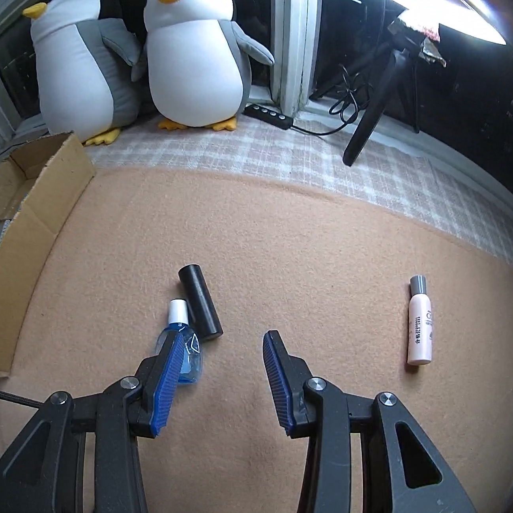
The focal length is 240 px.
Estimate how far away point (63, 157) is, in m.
0.185
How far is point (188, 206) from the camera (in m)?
0.214
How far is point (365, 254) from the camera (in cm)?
18.3
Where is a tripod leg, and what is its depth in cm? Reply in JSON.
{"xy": [367, 122], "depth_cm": 19.2}
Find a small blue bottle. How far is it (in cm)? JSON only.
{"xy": [190, 360], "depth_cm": 14.3}
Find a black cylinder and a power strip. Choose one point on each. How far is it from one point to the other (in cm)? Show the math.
Black cylinder: pixel (200, 302), depth ≈ 16.0 cm
Power strip: pixel (269, 117), depth ≈ 27.0 cm
Offset across the image ≈ 23.9 cm
Depth offset = 27.0 - 16.0 = 11.0 cm
Straight-line distance = √(offset across the image² + depth offset²) = √(23.9² + 11.0²) = 26.3 cm
